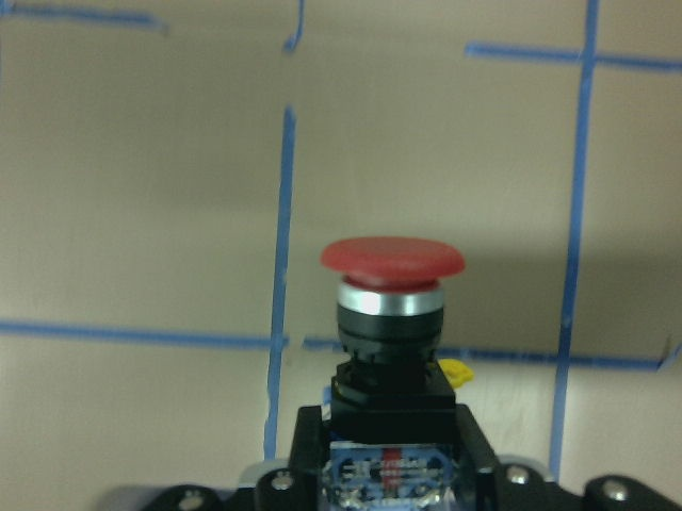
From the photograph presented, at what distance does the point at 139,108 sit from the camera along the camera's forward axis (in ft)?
1.311

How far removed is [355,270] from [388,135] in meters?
0.297

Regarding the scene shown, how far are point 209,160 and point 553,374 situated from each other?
335mm

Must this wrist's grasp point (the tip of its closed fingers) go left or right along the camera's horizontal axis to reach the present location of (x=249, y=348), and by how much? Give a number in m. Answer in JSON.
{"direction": "left", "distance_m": 0.090}

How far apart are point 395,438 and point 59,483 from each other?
15.67 inches

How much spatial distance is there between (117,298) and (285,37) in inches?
9.93

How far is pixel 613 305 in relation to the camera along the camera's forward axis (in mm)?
411

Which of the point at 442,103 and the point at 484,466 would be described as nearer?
the point at 484,466

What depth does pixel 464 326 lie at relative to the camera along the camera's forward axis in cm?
40.9

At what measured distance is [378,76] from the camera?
0.402 m

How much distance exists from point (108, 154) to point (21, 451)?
0.256 m

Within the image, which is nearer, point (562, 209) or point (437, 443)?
point (437, 443)

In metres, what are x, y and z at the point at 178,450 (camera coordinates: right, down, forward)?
(-0.137, 0.160, 0.409)

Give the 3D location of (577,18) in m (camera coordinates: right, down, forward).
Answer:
(0.190, -0.196, 0.403)

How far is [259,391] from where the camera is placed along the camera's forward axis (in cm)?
40.8

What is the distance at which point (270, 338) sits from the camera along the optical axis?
1.336ft

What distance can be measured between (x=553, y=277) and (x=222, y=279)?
0.273 m

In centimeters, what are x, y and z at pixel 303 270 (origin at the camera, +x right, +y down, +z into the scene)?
(-3.3, 1.1, 40.6)

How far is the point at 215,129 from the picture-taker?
401mm

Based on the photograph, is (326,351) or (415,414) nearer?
(415,414)

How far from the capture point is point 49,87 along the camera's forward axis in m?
0.398

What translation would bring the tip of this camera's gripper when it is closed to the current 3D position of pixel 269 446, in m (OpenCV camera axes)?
(-0.074, 0.100, 0.250)

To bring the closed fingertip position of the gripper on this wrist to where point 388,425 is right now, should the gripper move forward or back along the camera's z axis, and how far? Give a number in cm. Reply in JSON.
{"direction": "back", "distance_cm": 2.8}

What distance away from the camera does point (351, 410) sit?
0.435 ft

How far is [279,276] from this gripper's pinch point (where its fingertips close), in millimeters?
257
